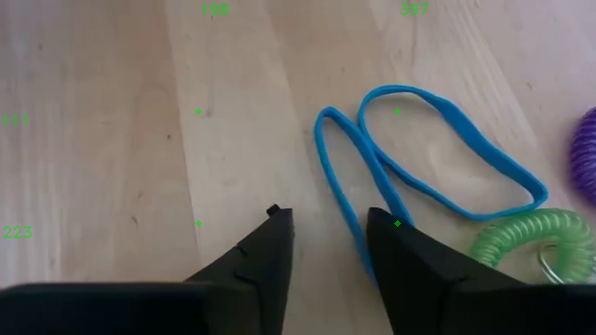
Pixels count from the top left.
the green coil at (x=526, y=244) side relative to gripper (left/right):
right
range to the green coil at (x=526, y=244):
9.8 cm
